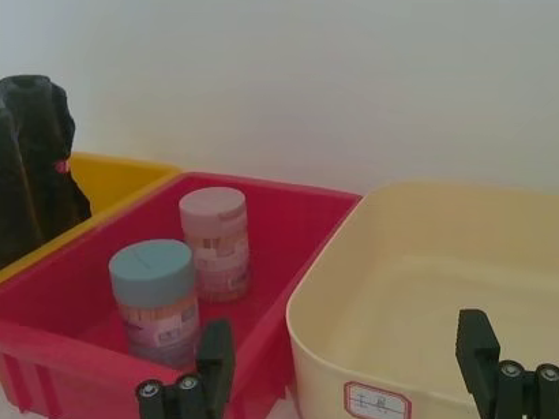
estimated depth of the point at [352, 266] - 16in
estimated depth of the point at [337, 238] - 14in
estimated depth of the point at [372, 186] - 21in
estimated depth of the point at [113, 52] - 23in
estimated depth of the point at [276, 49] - 20in
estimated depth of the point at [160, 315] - 13in
